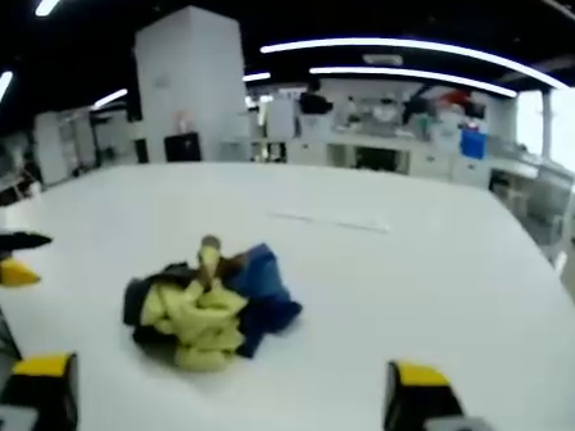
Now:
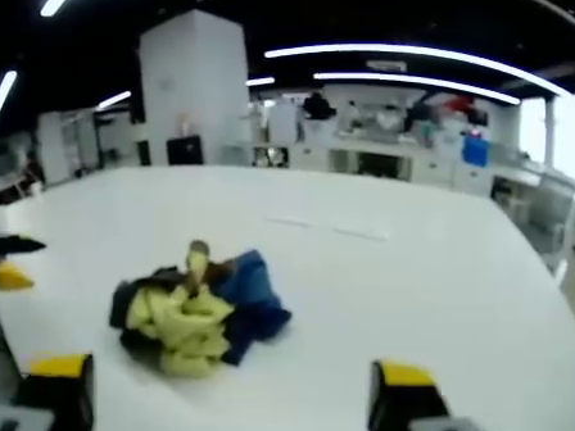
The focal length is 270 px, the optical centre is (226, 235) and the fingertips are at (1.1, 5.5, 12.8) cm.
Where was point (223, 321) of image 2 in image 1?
[238, 314]
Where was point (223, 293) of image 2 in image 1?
[236, 286]
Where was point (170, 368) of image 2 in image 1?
[185, 363]
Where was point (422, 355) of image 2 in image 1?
[430, 350]
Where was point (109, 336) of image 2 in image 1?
[122, 333]
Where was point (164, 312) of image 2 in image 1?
[180, 307]
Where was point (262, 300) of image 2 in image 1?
[273, 294]
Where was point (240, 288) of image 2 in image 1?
[252, 282]
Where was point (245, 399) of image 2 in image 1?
[260, 392]
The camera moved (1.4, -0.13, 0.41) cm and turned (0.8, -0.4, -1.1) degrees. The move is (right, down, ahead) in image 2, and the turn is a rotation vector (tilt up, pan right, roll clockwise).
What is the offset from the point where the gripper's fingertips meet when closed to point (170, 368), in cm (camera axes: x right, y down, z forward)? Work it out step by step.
Match in image 1: (185, 363)
Lens distortion: too large to triangulate
Depth by eye ≈ 24.7 cm
Right of the camera ≈ -5.8 cm
Down from the camera ≈ 13.6 cm
Offset = (right, down, depth) − fingertips = (-5.8, 13.6, 24.7) − (1.1, 5.5, 12.8) = (-6.9, 8.1, 11.9) cm
Is that point where the fingertips would close? no
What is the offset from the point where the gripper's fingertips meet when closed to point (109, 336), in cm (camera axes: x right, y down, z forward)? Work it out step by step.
Match in image 1: (122, 333)
Lens distortion: too large to triangulate
Depth by eye ≈ 30.2 cm
Right of the camera ≈ -14.8 cm
Down from the camera ≈ 12.8 cm
Offset = (right, down, depth) − fingertips = (-14.8, 12.8, 30.2) − (1.1, 5.5, 12.8) = (-15.9, 7.3, 17.4) cm
Is that point where the fingertips would close? no
